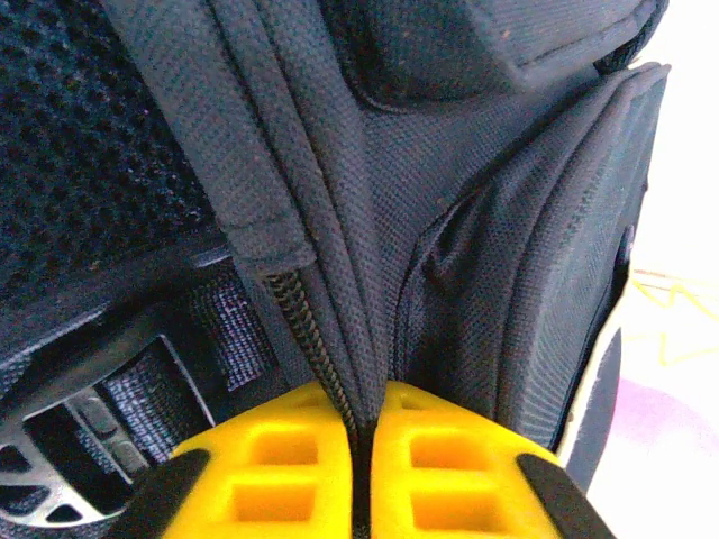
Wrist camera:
**Suppose the dark buckle was the goal and the gripper had been traveling to the left as the camera sees it. Has it overshot or stopped short?**
stopped short

**If you guide a person facing the camera toward the dark buckle by clock directions, with 12 straight ahead, is it closer to 9 o'clock or 3 o'clock?**
3 o'clock

